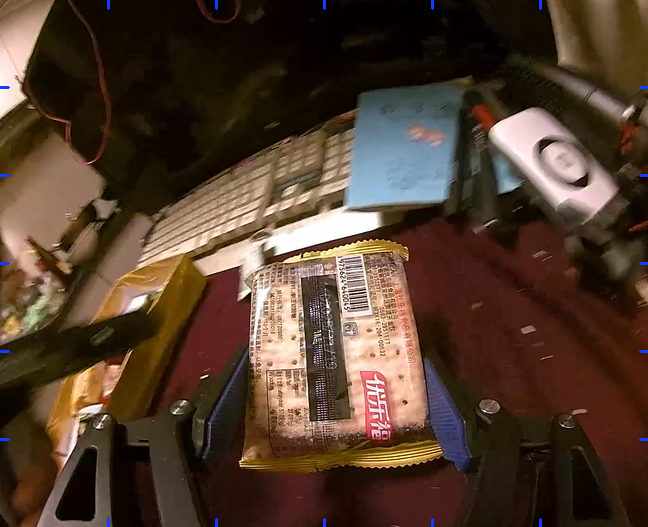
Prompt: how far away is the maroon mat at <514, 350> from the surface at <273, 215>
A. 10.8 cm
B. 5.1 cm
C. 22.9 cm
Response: C

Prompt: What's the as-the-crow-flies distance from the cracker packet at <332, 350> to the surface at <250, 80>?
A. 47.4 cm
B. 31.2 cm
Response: B

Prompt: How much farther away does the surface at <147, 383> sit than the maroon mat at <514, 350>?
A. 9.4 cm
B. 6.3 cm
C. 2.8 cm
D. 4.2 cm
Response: A

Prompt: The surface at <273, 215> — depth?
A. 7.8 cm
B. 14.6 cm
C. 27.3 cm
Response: C

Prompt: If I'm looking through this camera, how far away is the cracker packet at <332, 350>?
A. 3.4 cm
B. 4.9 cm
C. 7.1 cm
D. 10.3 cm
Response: D

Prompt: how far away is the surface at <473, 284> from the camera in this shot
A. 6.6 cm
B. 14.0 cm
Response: B

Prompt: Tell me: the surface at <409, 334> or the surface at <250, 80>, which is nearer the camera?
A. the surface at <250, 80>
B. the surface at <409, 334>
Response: B

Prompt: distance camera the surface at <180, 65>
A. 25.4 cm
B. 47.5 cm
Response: A

